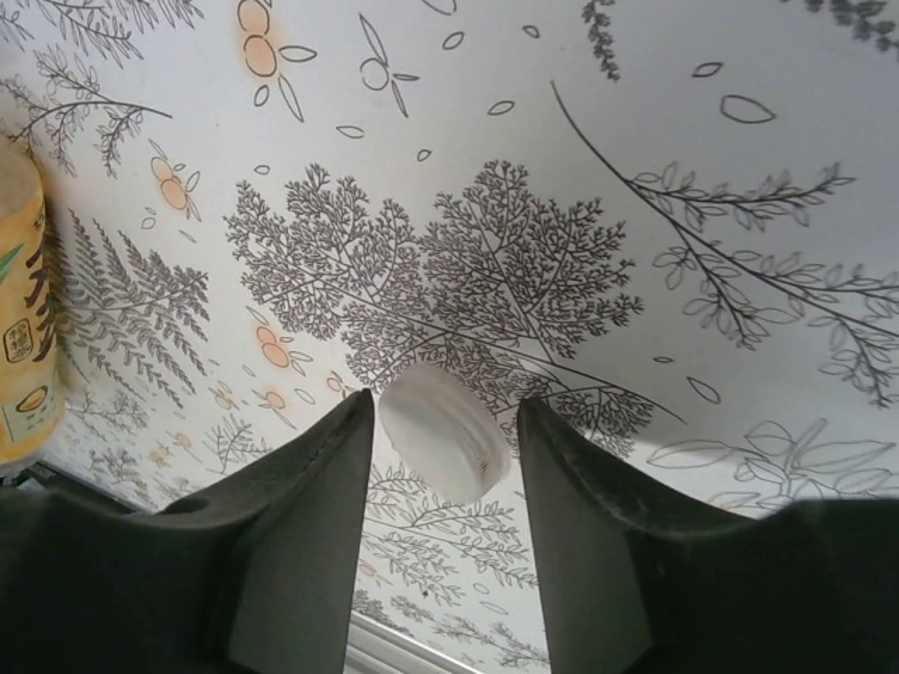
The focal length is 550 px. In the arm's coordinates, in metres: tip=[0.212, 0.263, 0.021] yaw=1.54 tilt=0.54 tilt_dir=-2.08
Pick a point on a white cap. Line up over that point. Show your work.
White cap: pixel (444, 435)
Going straight down, the gripper lands at: (445, 405)
Offset right in the image ~ 0.002 m
Offset up in the image ~ -0.005 m
Image right, in the arm's axes = (cos(yaw), sin(yaw)) = (cos(1.54), sin(1.54)) = (0.031, 1.000)
Image up, in the arm's axes = (-sin(yaw), cos(yaw)) = (-1.000, 0.031)
Move = offset right * image right + offset up * image up = 0.002 * (0.031, 1.000) + (-0.005) * (-1.000, 0.031) = (0.005, 0.002) m
Goal = tip + move = (0.212, 0.263) + (0.005, 0.002) = (0.217, 0.265) m
Length of the move = sqrt(0.005**2 + 0.002**2) = 0.005 m
Lined up before moving (within 0.02 m)? 0.005 < 0.02, so yes
